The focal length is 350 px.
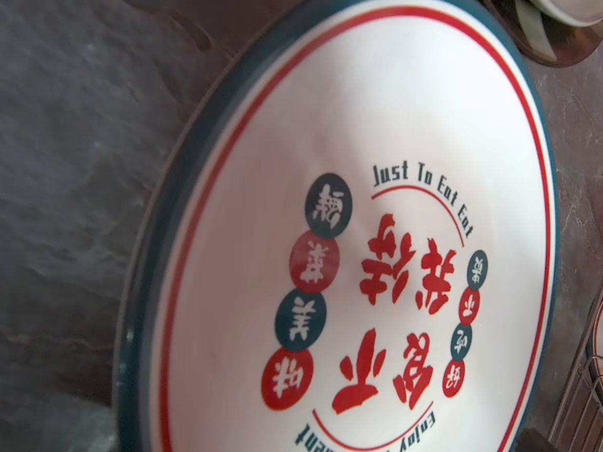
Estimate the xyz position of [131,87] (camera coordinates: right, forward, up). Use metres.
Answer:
(-0.041, 0.096, 0.032)

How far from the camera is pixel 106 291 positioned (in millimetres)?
95

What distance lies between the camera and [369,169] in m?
0.115

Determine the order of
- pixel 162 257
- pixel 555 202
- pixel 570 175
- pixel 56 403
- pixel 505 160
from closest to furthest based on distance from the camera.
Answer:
pixel 162 257 < pixel 56 403 < pixel 505 160 < pixel 555 202 < pixel 570 175

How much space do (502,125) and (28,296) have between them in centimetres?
16.6

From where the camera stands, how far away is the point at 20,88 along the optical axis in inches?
3.41

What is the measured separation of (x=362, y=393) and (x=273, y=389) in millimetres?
40

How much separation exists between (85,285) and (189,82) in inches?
2.19

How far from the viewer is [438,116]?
0.125 metres

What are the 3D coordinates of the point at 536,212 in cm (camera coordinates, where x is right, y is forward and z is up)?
(12.2, 16.4, 0.7)

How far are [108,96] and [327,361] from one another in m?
0.092

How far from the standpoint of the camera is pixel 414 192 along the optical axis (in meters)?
0.129

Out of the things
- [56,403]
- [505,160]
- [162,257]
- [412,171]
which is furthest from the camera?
[505,160]

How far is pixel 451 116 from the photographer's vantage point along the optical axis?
12.8 cm

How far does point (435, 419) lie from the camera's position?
0.482ft

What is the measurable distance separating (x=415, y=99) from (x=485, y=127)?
0.043 meters

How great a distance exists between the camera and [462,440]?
0.504 feet

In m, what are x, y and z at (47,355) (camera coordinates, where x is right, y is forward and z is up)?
(-0.059, 0.090, -0.029)

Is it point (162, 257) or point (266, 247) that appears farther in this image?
point (266, 247)

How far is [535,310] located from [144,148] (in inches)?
7.77

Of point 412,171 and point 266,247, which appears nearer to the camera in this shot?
point 266,247

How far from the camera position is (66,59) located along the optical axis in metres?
0.090

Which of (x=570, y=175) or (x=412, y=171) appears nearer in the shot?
(x=412, y=171)
